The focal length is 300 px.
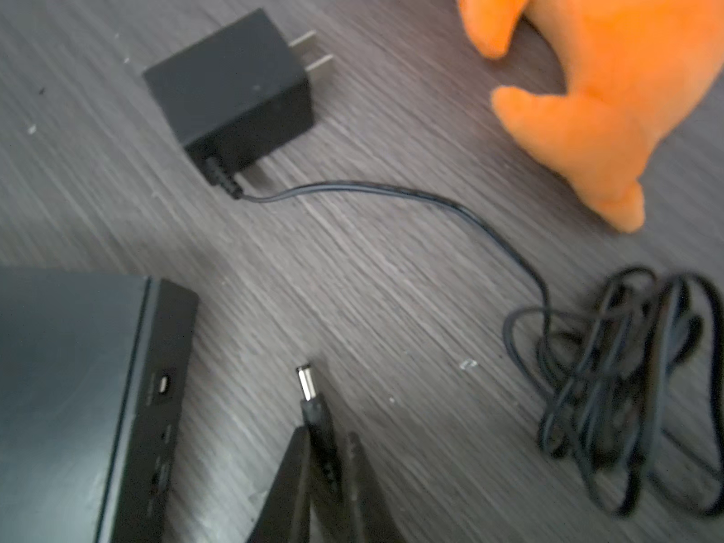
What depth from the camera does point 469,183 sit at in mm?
124

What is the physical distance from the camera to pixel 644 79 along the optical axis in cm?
10.2

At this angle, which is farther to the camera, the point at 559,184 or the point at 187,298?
the point at 559,184

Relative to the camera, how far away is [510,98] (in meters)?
0.12

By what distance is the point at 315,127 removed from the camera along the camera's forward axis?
4.97 inches

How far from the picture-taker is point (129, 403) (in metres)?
0.08

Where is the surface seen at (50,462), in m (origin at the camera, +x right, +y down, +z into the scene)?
(-0.080, 0.046, 0.070)

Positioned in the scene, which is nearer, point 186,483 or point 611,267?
point 186,483

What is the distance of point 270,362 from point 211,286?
34mm

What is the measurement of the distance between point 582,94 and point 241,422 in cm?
15.4

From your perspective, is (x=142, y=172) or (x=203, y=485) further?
(x=142, y=172)

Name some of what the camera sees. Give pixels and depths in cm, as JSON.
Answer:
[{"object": "black wall adapter", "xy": [231, 107], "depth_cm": 9.8}, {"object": "small port", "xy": [164, 385], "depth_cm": 8.7}, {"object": "black barrel plug", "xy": [308, 385], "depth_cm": 9.6}]

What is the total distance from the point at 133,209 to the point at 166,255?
2.5 cm

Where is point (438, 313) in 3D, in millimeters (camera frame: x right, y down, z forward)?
(26, 14, 111)

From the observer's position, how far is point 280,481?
0.07 meters

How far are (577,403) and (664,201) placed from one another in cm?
8.3

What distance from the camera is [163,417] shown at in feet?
0.29

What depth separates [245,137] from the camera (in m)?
0.11
